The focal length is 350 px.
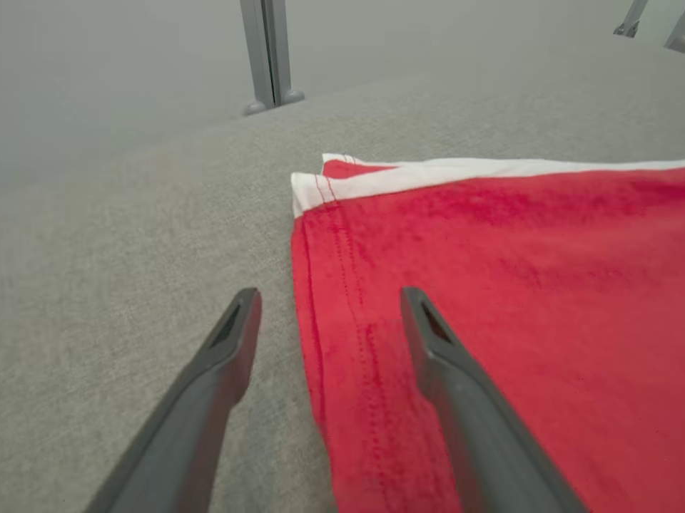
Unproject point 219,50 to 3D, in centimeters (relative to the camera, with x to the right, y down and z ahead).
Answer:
(-16.9, -28.4, 48.5)

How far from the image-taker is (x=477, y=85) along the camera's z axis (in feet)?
1.007

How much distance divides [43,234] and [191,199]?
0.079 m

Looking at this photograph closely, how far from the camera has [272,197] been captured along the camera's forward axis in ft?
0.639

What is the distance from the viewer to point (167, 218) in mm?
185

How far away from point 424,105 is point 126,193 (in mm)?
220

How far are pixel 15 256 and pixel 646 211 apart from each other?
1.004 ft

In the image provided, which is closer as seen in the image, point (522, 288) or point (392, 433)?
point (392, 433)

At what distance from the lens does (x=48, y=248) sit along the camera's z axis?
17.2cm

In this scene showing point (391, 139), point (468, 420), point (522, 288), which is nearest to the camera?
point (468, 420)

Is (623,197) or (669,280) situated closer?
(669,280)

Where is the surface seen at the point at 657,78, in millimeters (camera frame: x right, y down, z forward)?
(317, -181, 344)

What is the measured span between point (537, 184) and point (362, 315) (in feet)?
0.338

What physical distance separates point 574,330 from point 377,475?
86mm

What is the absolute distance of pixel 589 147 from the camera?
0.771 ft

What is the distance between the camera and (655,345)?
4.68 inches

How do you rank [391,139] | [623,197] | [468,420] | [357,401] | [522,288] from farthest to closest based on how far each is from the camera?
[391,139] → [623,197] → [522,288] → [357,401] → [468,420]

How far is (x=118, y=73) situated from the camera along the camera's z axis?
0.435 metres

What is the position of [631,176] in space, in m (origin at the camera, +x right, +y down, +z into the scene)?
(0.134, -0.037, 0.160)

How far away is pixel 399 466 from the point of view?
0.099 m

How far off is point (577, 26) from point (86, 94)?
1041mm

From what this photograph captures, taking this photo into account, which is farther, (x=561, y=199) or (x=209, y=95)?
(x=209, y=95)

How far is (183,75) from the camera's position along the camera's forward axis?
0.479m
